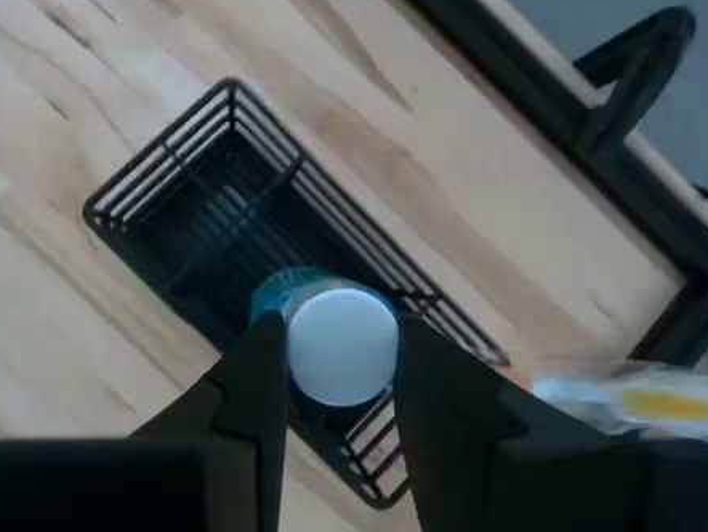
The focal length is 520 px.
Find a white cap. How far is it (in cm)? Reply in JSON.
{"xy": [341, 329], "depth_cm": 9.6}
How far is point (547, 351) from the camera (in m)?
0.301
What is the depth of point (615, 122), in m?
0.270
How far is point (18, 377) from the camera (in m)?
0.270
